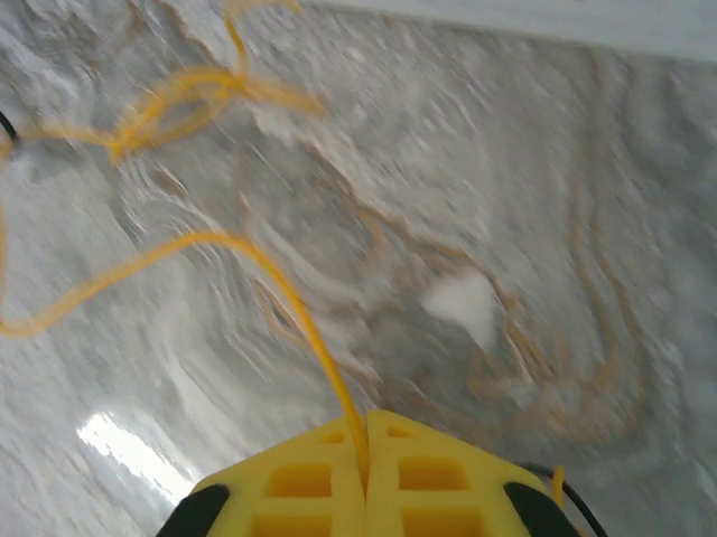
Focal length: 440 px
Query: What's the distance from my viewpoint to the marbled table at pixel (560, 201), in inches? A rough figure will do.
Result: About 5 in
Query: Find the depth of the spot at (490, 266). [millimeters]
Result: About 123 mm
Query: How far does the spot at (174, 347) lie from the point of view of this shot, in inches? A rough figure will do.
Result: About 5 in
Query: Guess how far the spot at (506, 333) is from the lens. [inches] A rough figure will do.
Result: About 5 in
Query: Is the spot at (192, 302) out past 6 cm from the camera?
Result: Yes
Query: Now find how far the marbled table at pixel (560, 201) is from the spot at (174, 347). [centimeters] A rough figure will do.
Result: About 12 cm
